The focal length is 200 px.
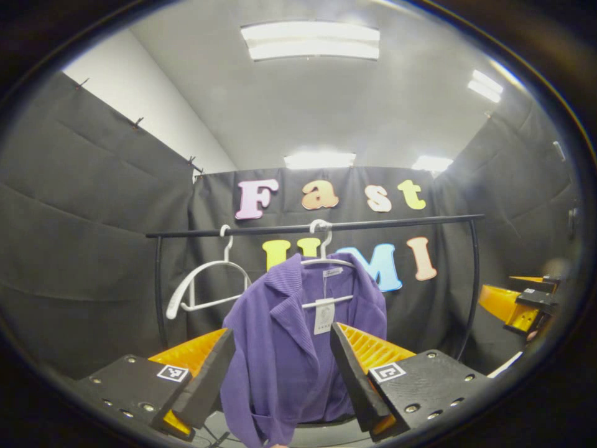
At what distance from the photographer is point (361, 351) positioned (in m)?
0.092

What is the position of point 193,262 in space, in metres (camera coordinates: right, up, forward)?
(-0.635, -0.272, 1.073)

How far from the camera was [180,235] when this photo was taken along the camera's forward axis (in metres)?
0.467

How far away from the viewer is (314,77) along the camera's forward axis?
5.143 feet

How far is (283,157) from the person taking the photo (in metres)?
3.055

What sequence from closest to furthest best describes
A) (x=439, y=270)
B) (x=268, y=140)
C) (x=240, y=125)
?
(x=439, y=270) < (x=240, y=125) < (x=268, y=140)

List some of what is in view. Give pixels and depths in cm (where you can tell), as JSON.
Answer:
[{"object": "white hanger", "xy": [324, 260]}, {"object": "purple garment", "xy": [290, 336], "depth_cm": 28.9}, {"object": "rail", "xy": [294, 228], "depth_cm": 44.2}, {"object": "tag", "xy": [323, 315], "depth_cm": 38.7}]

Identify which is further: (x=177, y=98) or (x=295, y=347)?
(x=177, y=98)

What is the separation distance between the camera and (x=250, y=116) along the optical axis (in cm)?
213.6

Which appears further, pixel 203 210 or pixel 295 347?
pixel 203 210

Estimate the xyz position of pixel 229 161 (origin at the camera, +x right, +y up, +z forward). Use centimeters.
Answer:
(-101.5, 107.0, 270.8)

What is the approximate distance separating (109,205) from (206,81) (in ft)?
5.994

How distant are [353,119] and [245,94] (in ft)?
4.447

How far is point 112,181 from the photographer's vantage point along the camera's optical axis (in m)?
0.648

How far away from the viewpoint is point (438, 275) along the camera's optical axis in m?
0.881

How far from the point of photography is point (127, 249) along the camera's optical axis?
704 mm

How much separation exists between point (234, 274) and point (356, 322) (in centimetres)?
82.2

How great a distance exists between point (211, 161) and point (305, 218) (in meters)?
1.637
